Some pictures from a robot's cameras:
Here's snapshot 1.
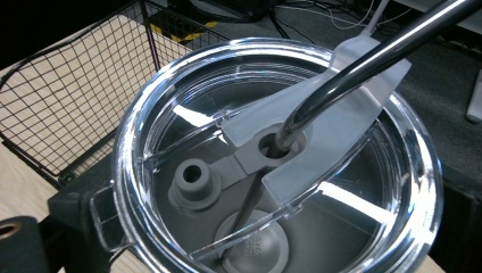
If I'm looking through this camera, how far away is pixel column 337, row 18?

1731mm

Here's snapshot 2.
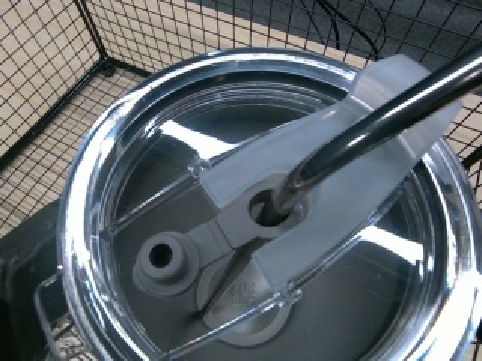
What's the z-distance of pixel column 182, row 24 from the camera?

355mm

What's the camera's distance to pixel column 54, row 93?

308mm

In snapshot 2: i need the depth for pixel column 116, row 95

306mm

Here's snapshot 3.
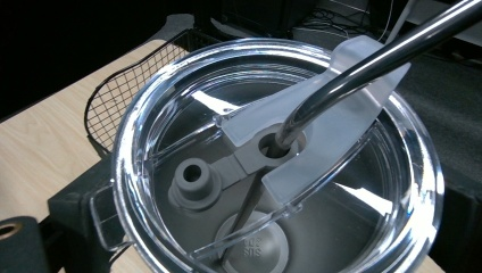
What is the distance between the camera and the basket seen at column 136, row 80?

539mm

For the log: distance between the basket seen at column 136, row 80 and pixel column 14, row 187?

286mm

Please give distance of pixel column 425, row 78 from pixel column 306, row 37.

822mm

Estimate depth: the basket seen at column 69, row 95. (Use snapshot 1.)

403mm

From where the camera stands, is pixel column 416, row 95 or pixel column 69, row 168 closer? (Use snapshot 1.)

pixel column 69, row 168

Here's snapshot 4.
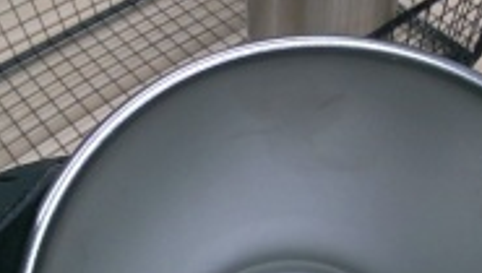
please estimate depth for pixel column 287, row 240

105mm

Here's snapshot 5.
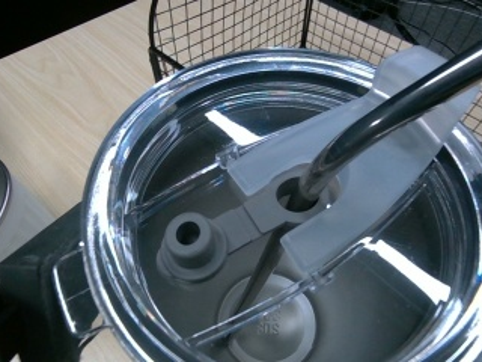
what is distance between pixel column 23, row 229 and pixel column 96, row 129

175mm

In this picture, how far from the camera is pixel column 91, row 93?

368mm

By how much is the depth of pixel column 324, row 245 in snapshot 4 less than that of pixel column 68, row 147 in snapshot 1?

247mm

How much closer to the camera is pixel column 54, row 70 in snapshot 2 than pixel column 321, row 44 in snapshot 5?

97mm

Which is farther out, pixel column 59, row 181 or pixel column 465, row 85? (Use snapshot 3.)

pixel column 465, row 85

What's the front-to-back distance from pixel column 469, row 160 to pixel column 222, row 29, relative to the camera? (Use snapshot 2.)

139mm

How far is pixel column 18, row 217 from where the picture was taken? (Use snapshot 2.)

248mm

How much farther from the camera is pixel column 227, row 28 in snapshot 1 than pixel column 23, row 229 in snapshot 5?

1389mm

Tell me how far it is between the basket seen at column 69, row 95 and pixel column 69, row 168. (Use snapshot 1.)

141mm

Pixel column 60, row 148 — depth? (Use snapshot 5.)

323mm

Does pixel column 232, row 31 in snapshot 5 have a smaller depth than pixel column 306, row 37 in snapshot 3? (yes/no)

yes

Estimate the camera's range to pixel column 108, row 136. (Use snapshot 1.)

367mm

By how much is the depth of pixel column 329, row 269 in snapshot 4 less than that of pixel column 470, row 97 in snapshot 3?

1400mm

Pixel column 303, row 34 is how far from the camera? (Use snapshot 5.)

385mm

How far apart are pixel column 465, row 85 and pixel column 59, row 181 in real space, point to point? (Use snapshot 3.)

2131mm

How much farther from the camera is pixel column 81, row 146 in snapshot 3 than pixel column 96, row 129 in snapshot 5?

91mm

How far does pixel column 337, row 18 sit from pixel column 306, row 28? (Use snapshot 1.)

284mm

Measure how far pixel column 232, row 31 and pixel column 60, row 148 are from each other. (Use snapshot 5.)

262mm

